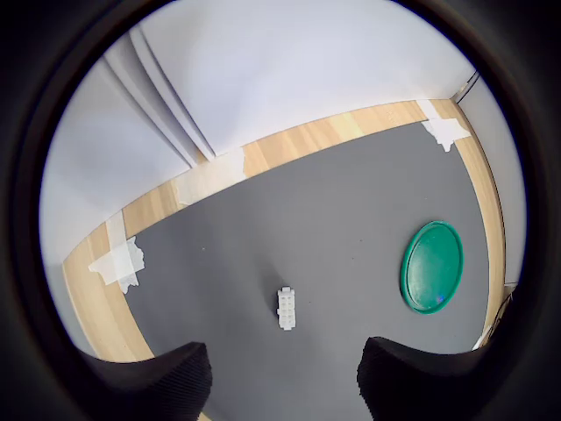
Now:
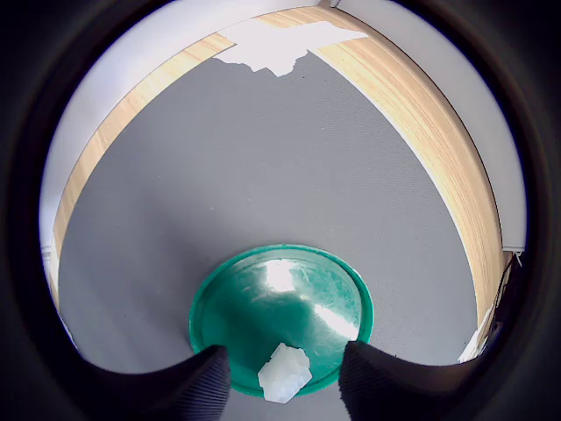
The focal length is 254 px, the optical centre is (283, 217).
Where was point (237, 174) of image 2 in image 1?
[435, 189]
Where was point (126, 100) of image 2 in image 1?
[375, 111]
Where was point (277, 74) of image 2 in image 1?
[445, 150]
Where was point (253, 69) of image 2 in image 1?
[437, 142]
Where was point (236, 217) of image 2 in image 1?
[433, 206]
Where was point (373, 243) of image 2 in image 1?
[465, 237]
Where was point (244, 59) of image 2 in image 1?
[434, 133]
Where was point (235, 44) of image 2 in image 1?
[428, 119]
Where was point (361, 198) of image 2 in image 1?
[464, 217]
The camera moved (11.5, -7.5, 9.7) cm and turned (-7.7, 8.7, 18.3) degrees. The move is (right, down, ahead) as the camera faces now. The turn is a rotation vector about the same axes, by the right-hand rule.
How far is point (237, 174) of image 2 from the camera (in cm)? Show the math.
In image 1: (435, 189)
Lens distortion: too large to triangulate
Depth ≈ 10.3 cm
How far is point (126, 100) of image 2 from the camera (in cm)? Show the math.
In image 1: (375, 111)
Lens distortion: too large to triangulate
Depth ≈ 9.6 cm
